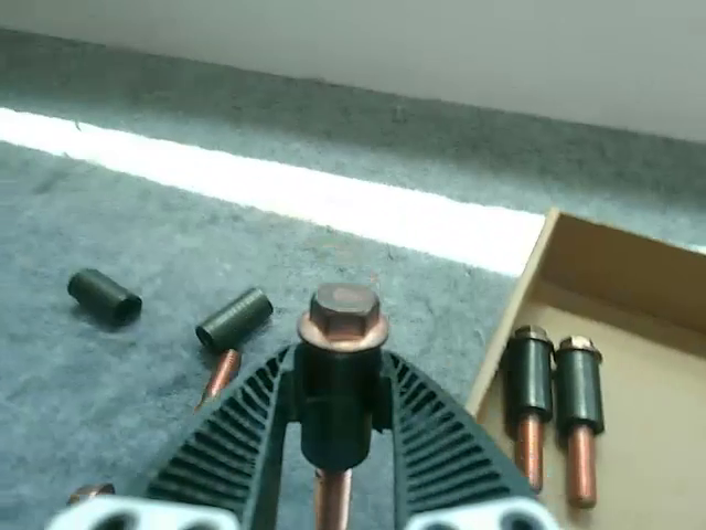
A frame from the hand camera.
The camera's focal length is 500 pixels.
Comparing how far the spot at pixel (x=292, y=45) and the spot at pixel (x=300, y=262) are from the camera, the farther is the spot at pixel (x=292, y=45).
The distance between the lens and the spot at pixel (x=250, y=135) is 384 mm.
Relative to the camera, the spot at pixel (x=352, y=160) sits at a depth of 364 mm.
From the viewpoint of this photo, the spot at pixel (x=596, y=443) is 210 mm away.
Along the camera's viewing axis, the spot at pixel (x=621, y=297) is 261 mm out.
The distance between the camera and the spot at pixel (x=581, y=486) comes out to 185 mm.
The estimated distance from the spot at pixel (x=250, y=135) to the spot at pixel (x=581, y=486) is 318 mm.
